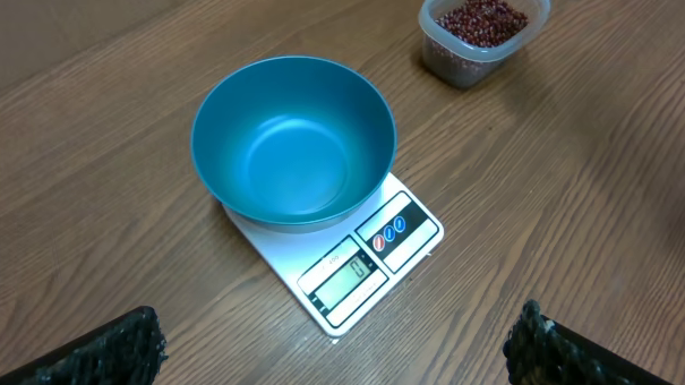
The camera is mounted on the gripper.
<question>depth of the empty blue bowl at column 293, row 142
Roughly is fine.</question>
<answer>about 37 cm</answer>
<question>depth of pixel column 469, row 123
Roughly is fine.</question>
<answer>about 45 cm</answer>
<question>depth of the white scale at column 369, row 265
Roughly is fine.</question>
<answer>about 34 cm</answer>
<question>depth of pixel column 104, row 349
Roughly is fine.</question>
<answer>about 7 cm</answer>
